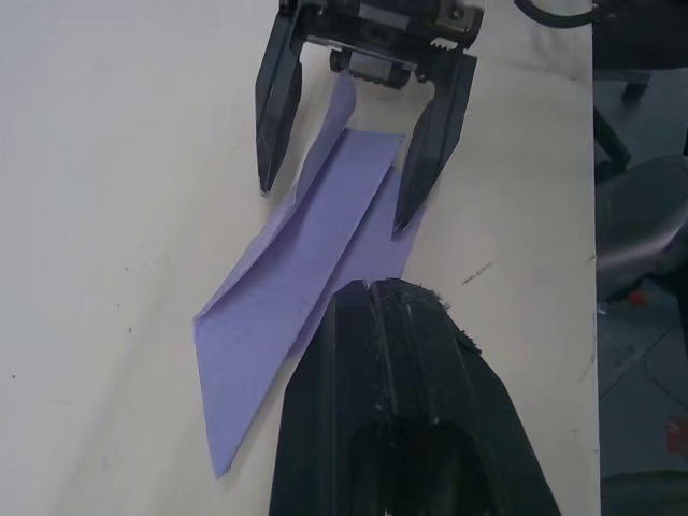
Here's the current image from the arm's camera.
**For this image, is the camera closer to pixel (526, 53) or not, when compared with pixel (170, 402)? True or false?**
false

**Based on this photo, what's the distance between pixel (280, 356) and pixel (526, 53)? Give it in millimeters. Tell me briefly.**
The 3D distance between pixel (280, 356) and pixel (526, 53) comes to 220 millimetres.

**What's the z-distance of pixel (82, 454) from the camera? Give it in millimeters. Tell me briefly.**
Pixel (82, 454) lies at roughly 142 millimetres from the camera.

